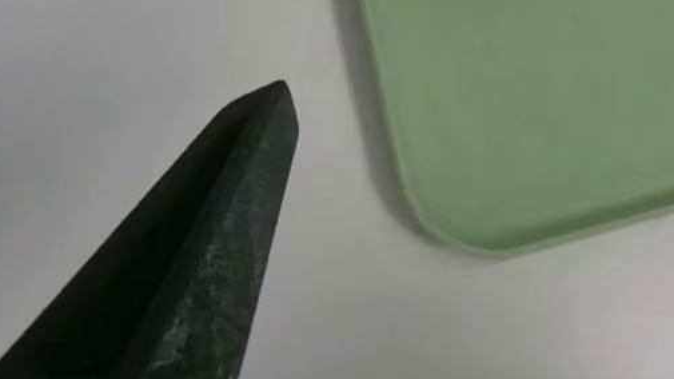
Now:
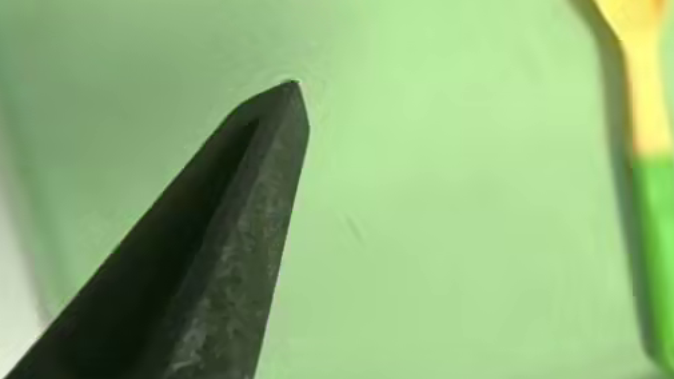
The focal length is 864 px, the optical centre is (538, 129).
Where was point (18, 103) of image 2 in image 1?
out of view
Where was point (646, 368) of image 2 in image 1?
out of view
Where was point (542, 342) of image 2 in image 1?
out of view
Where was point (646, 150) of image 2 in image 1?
out of view
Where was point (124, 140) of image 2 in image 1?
out of view
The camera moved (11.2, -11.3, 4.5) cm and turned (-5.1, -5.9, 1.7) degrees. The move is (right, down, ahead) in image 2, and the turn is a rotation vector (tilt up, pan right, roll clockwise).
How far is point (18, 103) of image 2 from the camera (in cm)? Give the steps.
Match in image 1: out of view, so can't triangulate
Depth ~ 25.6 cm
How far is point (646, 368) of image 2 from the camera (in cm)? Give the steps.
Match in image 1: out of view, so can't triangulate
Depth ~ 30.3 cm
